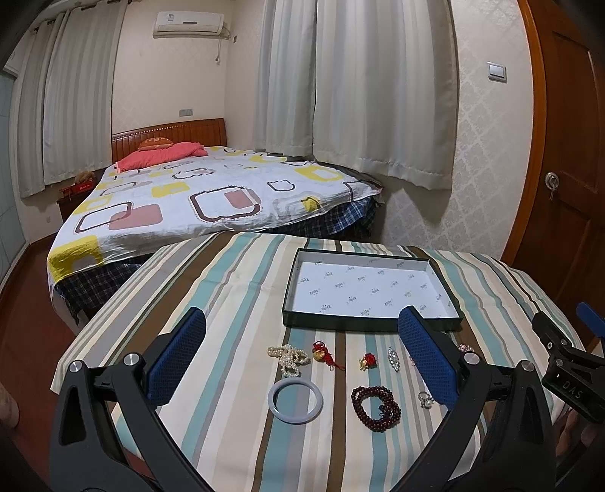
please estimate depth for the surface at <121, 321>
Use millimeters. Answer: 324 millimeters.
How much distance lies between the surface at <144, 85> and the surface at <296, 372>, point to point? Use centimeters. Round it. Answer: 290 centimeters.
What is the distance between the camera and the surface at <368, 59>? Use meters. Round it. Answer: 0.83 meters.
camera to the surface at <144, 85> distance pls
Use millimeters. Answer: 1643 millimeters.
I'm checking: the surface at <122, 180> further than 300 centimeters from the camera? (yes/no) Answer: No.
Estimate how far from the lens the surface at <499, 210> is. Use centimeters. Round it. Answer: 72 centimeters.
